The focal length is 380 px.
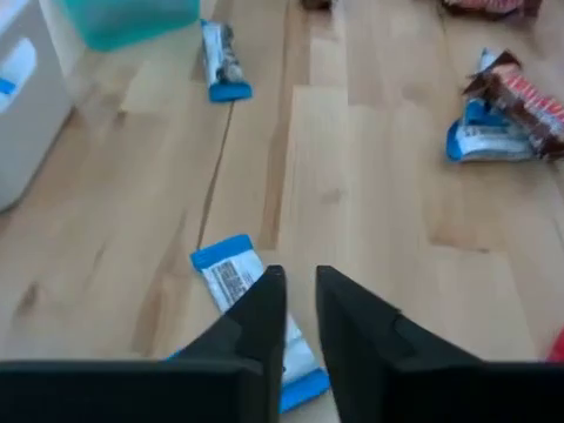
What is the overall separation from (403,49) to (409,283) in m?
0.23

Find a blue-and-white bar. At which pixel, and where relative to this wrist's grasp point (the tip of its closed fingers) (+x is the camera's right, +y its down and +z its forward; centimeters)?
[229, 272], offset (-3.3, 1.1, 8.8)

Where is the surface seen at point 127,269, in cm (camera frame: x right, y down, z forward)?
(-8.5, 3.2, 20.6)

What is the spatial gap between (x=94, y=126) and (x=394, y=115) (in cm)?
22.3

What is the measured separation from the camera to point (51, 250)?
0.21 metres

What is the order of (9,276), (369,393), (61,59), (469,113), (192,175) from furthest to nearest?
(61,59) > (469,113) > (192,175) > (9,276) > (369,393)

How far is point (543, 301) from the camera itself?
0.670 ft

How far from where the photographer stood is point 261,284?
9.0 cm

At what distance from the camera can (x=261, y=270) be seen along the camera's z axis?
19.9 cm

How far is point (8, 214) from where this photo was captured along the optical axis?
0.23 metres

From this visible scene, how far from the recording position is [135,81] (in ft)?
1.01

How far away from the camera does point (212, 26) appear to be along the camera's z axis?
0.32 metres

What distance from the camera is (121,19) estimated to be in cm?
32.1

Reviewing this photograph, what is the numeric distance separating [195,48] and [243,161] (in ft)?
0.49

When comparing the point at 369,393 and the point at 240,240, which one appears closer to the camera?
the point at 369,393

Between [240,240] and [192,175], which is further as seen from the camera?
[192,175]

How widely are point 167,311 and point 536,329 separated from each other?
187 millimetres

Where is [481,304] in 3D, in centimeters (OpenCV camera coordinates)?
(10.4, 4.9, 20.2)
